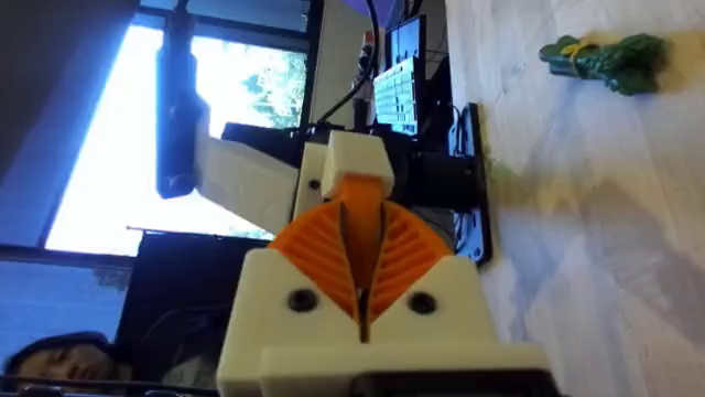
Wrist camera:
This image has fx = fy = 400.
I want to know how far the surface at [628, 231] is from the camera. Looks like 0.237 m.
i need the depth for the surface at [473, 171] Roughly 0.447 m from the viewpoint.
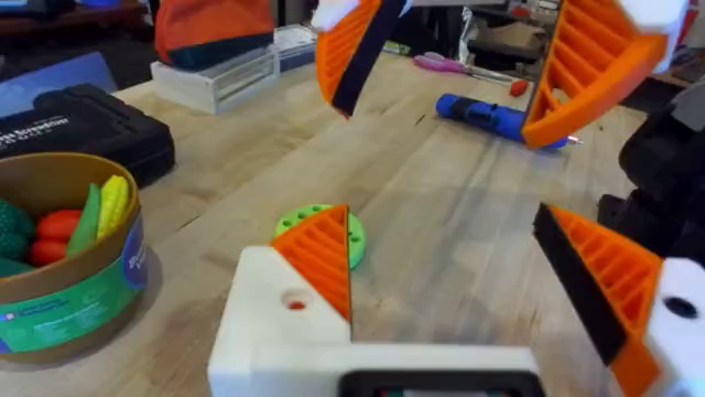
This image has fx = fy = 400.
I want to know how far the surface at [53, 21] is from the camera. Looks like 1.185 m.
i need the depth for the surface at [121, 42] Roughly 3.009 m from the viewpoint.
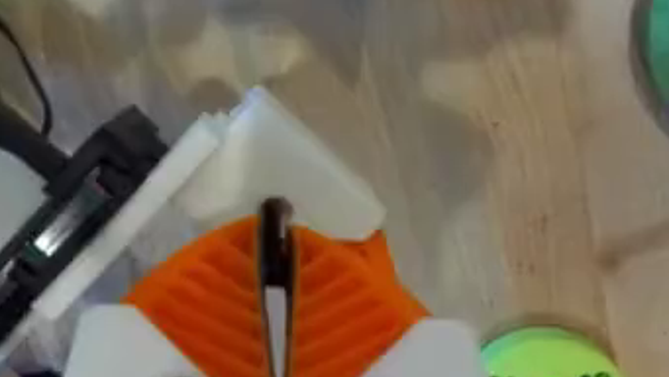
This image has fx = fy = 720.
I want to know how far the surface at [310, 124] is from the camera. Looks like 0.381 m.
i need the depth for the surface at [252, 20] Roughly 0.367 m from the viewpoint.
